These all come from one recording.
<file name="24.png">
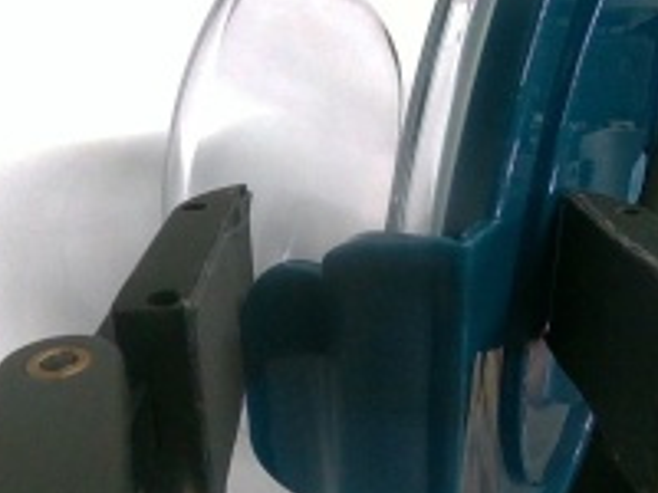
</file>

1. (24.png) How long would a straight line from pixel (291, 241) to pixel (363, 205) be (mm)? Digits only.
20
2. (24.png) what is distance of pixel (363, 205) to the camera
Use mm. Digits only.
113
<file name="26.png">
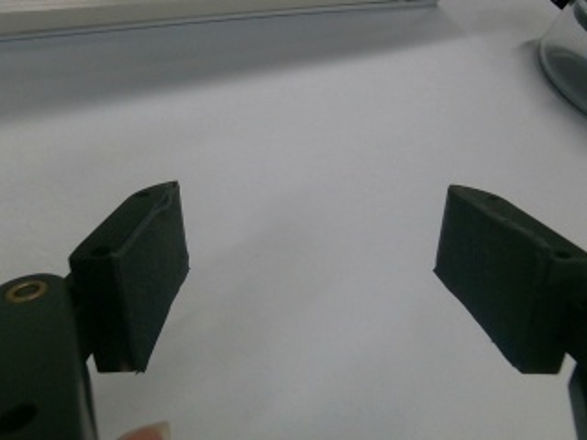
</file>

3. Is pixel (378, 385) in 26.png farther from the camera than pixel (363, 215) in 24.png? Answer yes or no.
yes
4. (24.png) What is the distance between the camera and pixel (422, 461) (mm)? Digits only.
96
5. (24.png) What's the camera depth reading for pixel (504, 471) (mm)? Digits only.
129
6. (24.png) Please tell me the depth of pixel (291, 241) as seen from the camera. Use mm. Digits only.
128
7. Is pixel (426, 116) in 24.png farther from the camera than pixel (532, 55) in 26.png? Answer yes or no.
no
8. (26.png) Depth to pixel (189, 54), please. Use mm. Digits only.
215
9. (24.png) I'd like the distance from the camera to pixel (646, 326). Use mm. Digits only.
84
